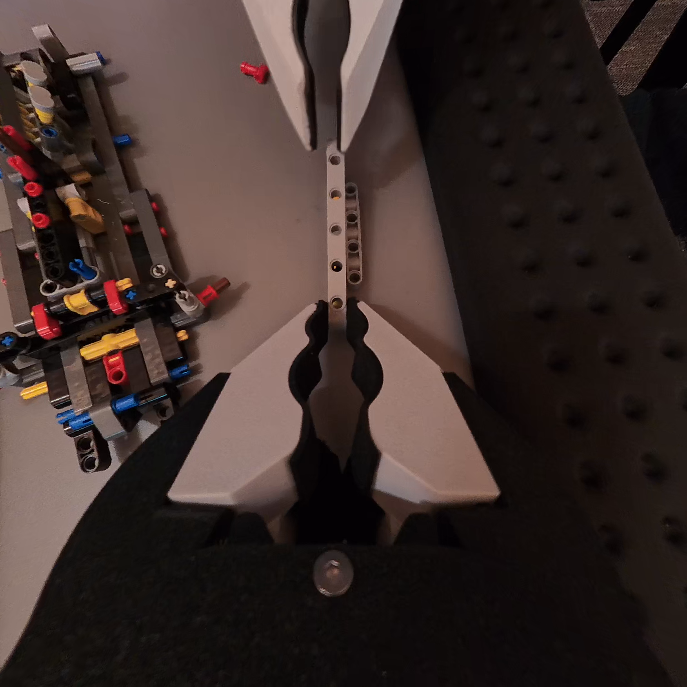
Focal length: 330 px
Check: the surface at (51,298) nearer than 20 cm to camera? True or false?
True
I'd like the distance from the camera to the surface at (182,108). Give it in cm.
18.8
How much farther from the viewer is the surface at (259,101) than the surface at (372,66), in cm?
6.5
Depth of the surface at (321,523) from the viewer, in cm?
13.6
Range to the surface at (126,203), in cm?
16.3
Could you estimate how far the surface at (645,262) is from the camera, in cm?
14.3
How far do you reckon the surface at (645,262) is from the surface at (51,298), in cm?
25.2
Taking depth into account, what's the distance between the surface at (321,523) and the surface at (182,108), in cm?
23.2
